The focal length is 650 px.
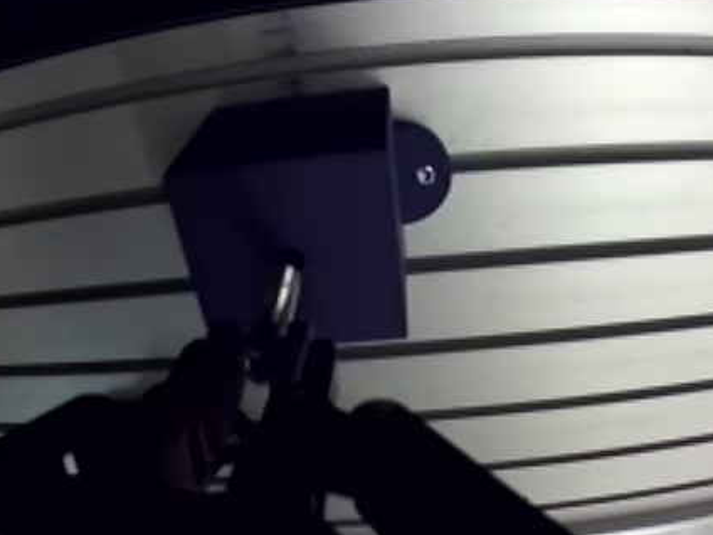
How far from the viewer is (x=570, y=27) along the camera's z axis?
0.776 ft

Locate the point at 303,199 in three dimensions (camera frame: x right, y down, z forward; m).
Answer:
(-0.017, -0.022, 0.207)

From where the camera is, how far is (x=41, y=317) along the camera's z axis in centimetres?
32.7

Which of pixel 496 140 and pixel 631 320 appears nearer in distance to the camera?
pixel 496 140

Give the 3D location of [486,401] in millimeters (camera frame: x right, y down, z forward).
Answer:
(72, 74, 345)

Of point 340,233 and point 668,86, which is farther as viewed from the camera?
point 668,86

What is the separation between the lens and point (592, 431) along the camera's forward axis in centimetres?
35.9

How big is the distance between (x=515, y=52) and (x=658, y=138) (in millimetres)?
75

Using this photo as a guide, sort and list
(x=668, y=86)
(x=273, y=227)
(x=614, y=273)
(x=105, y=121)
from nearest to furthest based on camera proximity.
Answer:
(x=273, y=227) < (x=668, y=86) < (x=105, y=121) < (x=614, y=273)

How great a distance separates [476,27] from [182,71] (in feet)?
0.400

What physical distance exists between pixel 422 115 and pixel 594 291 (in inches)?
4.94

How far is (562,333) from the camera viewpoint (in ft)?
1.062

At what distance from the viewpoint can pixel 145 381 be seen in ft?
1.150

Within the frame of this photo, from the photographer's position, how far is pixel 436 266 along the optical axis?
305 mm

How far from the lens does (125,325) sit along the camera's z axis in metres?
0.328

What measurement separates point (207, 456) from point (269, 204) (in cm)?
9.2

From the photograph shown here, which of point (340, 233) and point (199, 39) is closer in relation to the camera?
point (340, 233)

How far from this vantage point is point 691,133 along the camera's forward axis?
10.08 inches

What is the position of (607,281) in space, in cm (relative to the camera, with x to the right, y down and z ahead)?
(12.4, 0.7, 30.1)

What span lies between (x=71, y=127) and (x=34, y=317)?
120mm

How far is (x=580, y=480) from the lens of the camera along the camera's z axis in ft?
1.257

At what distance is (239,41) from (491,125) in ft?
0.359

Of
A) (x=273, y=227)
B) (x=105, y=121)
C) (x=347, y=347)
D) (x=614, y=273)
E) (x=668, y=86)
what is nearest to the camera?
(x=273, y=227)
